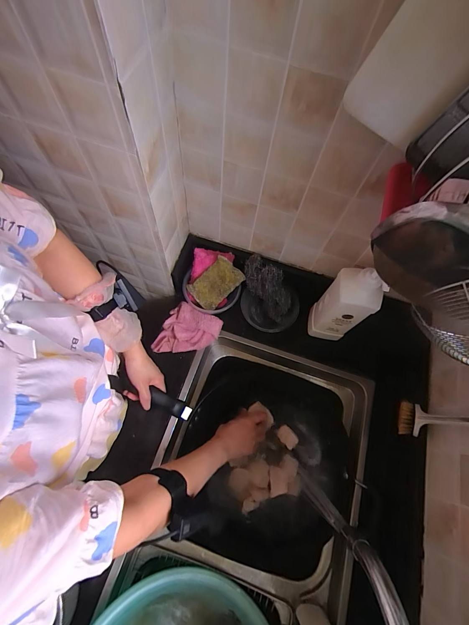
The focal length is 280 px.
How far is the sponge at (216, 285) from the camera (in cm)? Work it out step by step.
Endpoints: (232, 263), (195, 304)
Real size: about 13.1 cm
Size in the image = sqrt((232 - 195)^2 + (304 - 263)^2) = 55 px
Depth = focal length * real size / size in the image = 280 * 13.1 / 55 = 66.7 cm
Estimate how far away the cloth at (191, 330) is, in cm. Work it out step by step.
Endpoints: (184, 301), (159, 353)
Real size: about 13.4 cm
Size in the image = sqrt((184 - 159)^2 + (353 - 301)^2) = 58 px
Depth = focal length * real size / size in the image = 280 * 13.4 / 58 = 64.7 cm
